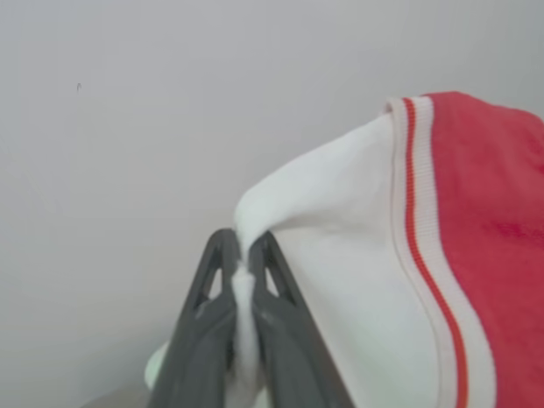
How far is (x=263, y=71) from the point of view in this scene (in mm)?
426

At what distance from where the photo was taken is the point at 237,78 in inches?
16.71

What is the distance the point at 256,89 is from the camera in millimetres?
437

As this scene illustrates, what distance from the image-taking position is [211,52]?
40.4cm
